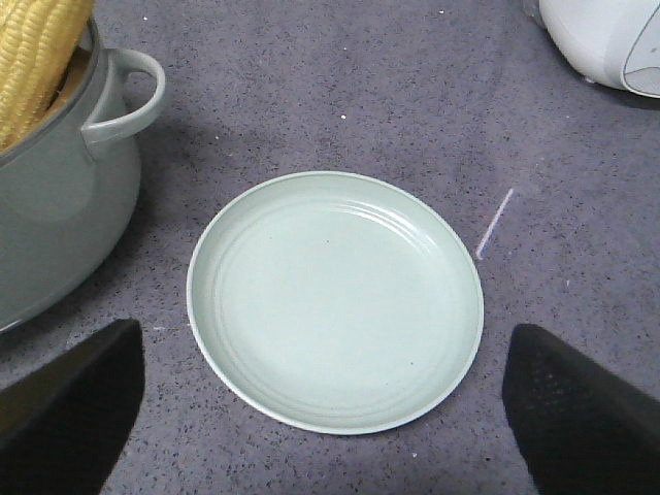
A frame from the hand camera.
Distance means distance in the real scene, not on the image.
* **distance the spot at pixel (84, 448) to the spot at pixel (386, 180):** 36.8 cm
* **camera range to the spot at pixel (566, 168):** 47.7 cm
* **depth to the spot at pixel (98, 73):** 28.8 cm
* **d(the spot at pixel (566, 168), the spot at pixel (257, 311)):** 32.0 cm
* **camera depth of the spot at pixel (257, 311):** 34.5 cm
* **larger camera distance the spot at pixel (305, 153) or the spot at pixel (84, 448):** the spot at pixel (305, 153)
